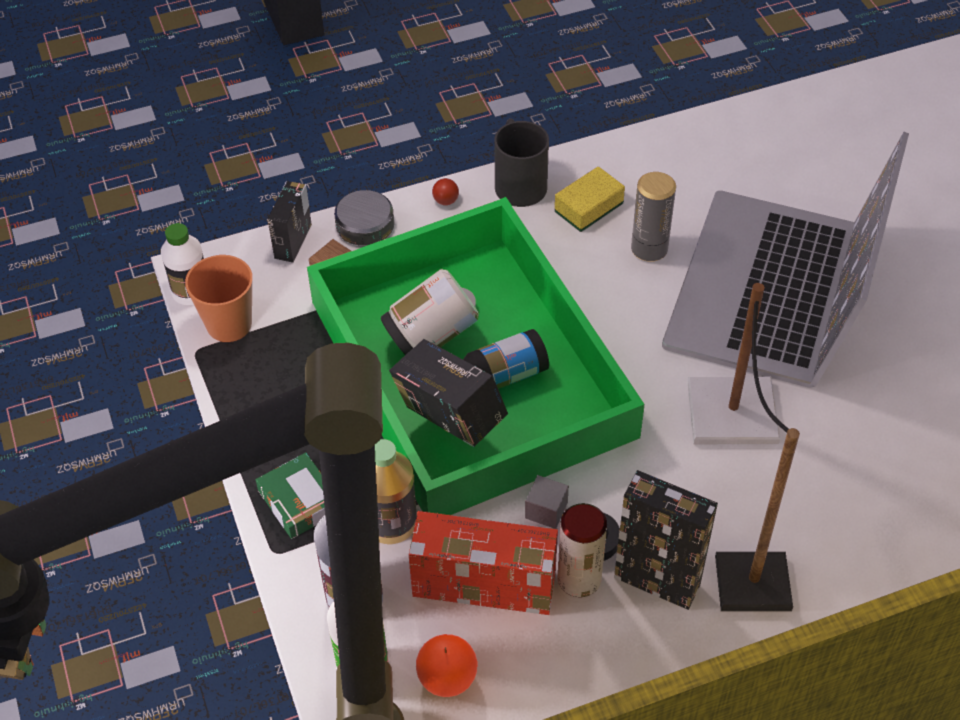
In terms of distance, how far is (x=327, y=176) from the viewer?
3.210m

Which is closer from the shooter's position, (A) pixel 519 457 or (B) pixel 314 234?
(A) pixel 519 457

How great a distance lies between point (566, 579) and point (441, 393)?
27.0 centimetres

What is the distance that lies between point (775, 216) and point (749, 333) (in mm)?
395

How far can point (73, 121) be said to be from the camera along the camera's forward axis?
3.325 m

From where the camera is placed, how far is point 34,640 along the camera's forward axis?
2534 millimetres

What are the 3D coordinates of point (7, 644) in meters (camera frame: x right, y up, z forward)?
(-0.428, -0.258, 1.345)

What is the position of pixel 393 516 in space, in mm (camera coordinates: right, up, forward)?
(-104, -188, 1779)

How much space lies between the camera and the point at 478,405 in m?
1.807

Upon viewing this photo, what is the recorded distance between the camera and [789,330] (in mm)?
2014

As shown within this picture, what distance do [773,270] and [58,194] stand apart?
1.735 m

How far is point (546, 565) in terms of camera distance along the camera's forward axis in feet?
5.558

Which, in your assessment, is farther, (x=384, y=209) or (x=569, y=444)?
(x=384, y=209)

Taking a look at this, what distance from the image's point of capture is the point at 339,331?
195.1cm

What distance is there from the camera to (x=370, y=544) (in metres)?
1.309

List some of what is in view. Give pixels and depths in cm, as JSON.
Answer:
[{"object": "can", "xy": [581, 549], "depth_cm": 168.8}, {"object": "cup", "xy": [222, 287], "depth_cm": 203.5}]

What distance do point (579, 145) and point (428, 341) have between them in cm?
52.9
